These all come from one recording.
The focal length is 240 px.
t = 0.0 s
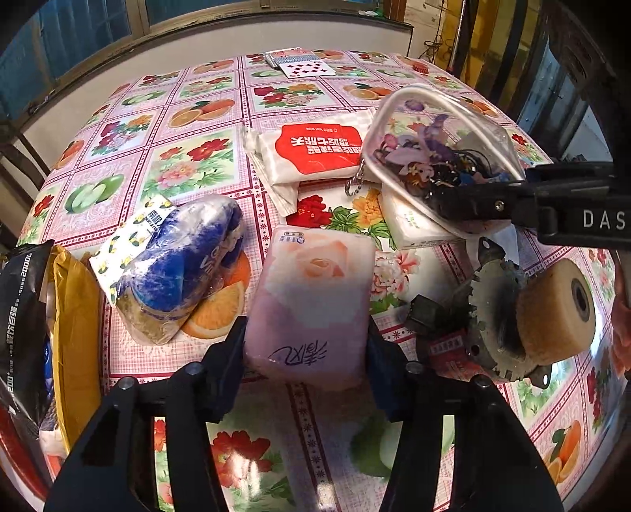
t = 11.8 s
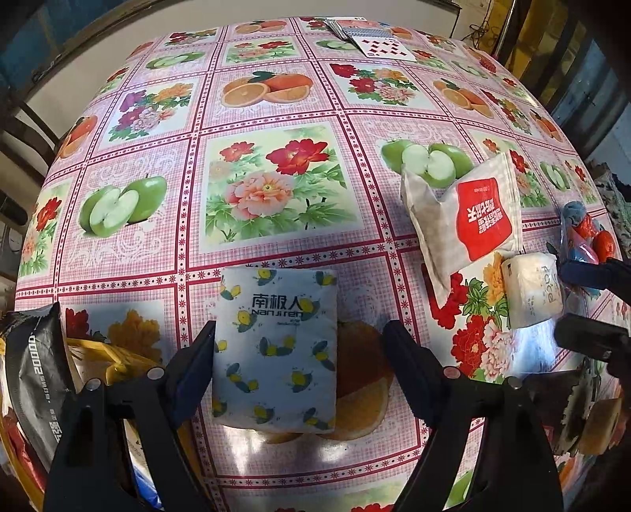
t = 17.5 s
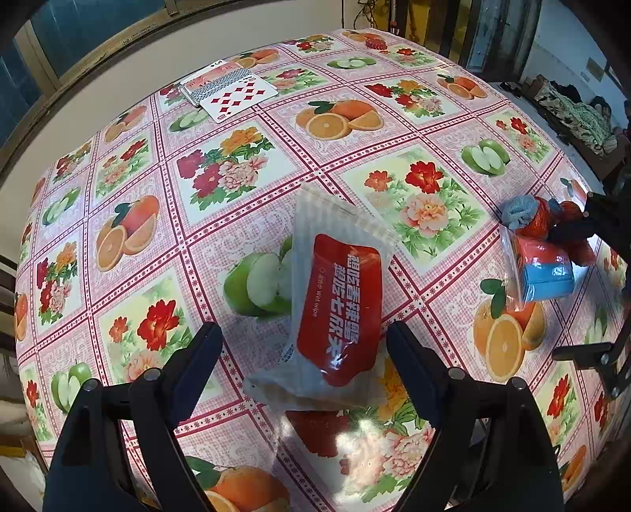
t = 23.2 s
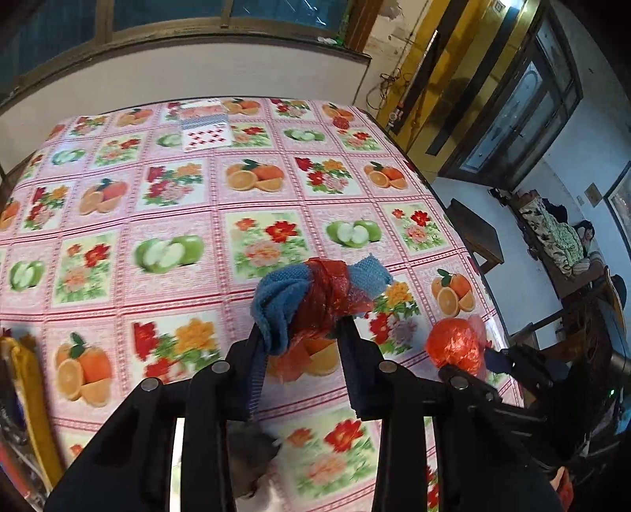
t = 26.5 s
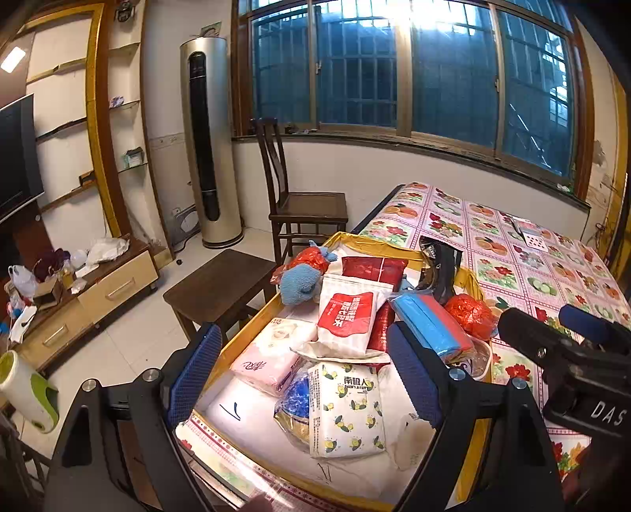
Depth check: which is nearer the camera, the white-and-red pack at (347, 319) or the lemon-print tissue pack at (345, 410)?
The lemon-print tissue pack

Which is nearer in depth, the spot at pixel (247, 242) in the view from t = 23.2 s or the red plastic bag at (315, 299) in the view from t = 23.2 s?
The red plastic bag at (315, 299) in the view from t = 23.2 s

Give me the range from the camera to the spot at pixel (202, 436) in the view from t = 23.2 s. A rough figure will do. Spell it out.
Four centimetres

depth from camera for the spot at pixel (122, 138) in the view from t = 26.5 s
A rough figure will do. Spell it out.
One hundred twenty-six centimetres

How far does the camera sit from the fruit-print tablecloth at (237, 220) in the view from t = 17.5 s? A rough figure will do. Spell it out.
Eighteen centimetres

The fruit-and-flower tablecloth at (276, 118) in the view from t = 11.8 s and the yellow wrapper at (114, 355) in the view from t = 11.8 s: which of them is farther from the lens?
The fruit-and-flower tablecloth

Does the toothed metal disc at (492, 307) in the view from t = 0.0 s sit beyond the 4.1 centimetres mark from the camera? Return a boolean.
True

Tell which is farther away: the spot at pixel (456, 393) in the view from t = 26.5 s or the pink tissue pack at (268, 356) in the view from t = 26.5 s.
The pink tissue pack at (268, 356) in the view from t = 26.5 s

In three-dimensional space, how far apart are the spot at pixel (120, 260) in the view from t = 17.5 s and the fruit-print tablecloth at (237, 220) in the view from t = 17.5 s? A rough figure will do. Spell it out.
Twelve centimetres

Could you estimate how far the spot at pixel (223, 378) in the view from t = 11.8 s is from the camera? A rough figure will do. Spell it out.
Nine centimetres

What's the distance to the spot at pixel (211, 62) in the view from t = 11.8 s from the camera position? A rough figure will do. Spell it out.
Twenty-two centimetres

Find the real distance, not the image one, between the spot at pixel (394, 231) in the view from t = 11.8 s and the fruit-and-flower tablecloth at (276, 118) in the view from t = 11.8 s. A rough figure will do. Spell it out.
Thirteen centimetres

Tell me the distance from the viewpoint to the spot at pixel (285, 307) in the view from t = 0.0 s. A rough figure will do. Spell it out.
Eleven centimetres

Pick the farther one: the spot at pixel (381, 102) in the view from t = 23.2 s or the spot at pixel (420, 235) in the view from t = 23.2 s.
The spot at pixel (381, 102) in the view from t = 23.2 s

